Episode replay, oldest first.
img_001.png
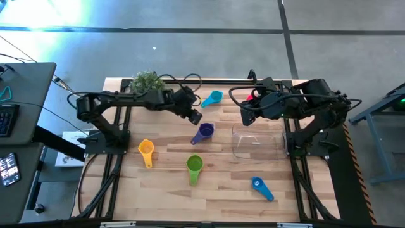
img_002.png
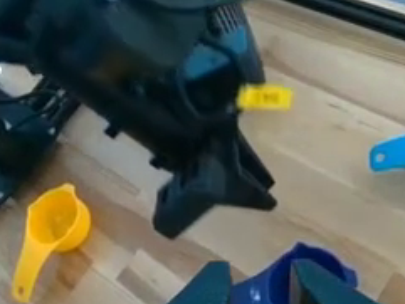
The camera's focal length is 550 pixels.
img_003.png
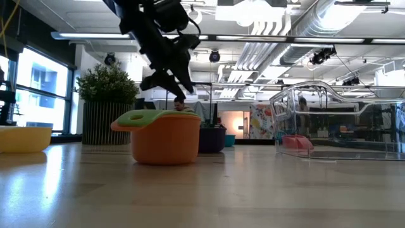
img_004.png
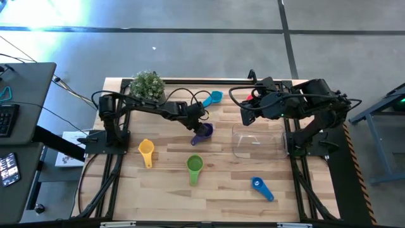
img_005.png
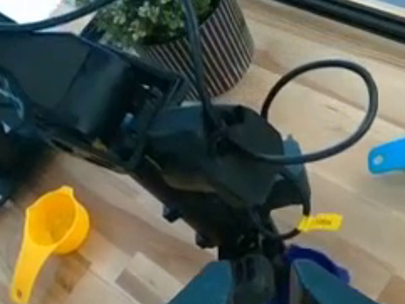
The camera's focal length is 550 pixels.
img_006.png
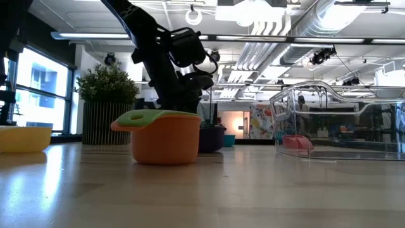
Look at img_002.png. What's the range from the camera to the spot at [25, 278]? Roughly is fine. 62 cm
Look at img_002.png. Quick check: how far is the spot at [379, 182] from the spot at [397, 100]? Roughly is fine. 10 cm
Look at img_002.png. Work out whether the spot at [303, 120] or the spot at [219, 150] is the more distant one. The spot at [303, 120]
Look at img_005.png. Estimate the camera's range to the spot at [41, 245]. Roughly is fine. 63 cm
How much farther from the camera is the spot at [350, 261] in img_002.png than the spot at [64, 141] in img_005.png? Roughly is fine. 15 cm
